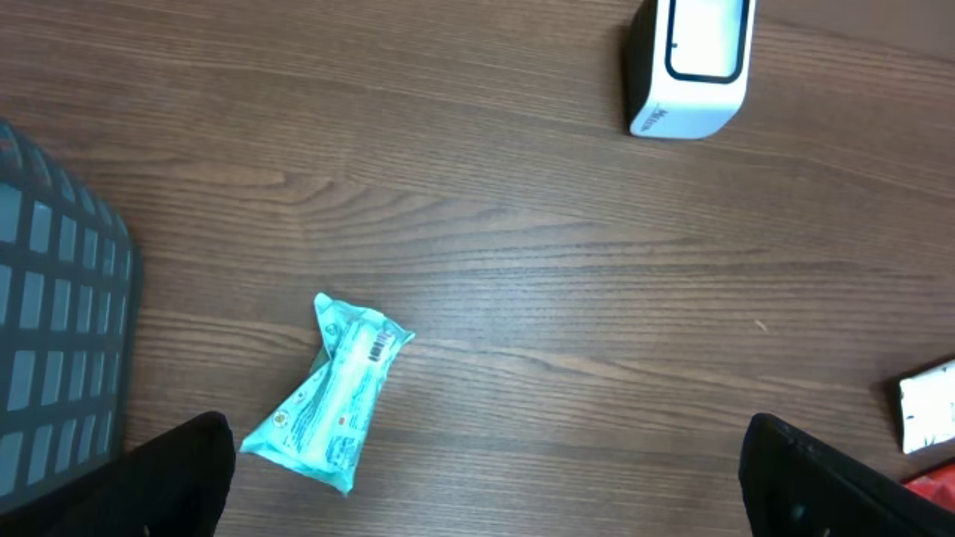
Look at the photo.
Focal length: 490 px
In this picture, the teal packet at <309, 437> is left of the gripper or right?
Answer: For the teal packet at <309, 437>, it's left.
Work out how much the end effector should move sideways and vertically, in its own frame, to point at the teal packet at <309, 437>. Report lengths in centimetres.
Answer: Move the gripper 11.8 centimetres to the left and 17.9 centimetres down.
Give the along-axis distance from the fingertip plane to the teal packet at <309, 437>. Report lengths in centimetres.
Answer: About 17.8 centimetres, forward only.
